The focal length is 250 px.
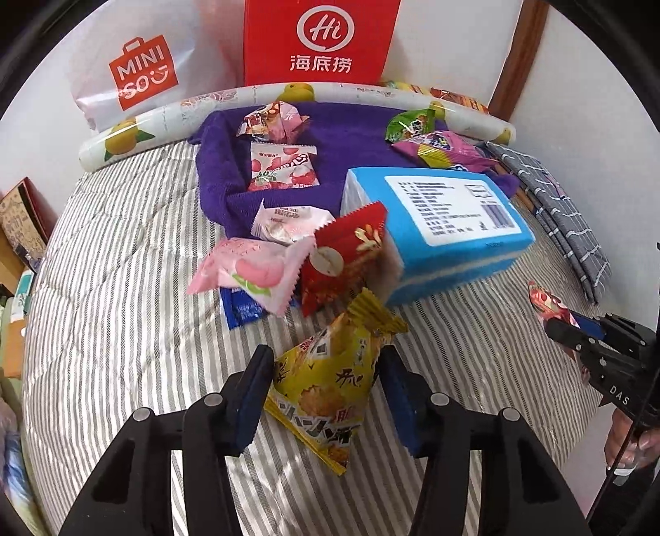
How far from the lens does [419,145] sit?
0.248 m

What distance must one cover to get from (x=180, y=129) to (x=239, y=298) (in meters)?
0.277

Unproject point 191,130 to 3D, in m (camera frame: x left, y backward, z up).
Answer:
(0.180, -0.257, 0.210)

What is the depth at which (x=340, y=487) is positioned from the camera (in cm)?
11.3

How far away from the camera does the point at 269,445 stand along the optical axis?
0.122m

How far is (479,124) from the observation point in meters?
0.377

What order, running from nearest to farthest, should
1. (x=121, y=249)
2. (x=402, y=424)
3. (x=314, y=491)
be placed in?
1. (x=402, y=424)
2. (x=314, y=491)
3. (x=121, y=249)

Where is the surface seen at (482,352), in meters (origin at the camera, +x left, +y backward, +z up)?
(-0.123, -0.167, -0.052)

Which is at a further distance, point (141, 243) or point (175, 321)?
point (141, 243)

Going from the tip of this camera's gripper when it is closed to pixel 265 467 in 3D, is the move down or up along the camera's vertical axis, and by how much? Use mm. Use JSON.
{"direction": "down", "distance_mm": 68}

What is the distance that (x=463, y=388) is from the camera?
15.2 centimetres

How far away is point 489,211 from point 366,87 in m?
0.282

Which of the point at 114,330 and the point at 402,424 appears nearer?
the point at 402,424

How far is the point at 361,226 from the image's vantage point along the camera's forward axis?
0.127 meters

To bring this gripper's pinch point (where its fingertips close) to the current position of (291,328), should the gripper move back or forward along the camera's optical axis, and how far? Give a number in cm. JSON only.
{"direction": "forward", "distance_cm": 3.1}

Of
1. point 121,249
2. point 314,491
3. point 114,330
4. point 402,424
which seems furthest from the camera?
point 121,249

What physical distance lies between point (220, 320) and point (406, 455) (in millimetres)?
149

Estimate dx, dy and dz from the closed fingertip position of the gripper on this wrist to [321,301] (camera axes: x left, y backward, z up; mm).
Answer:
(3, -30, 25)

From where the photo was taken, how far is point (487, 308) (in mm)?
189

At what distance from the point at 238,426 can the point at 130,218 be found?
0.245 meters

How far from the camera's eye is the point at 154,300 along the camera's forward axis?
0.157 metres

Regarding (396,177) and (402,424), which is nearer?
(402,424)

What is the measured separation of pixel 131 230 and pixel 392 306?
0.801ft

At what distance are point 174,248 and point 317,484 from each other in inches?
7.96

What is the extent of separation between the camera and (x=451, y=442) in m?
0.053

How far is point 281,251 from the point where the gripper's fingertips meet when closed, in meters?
0.058

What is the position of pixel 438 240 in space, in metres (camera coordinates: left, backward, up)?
(-0.067, -0.139, 0.028)
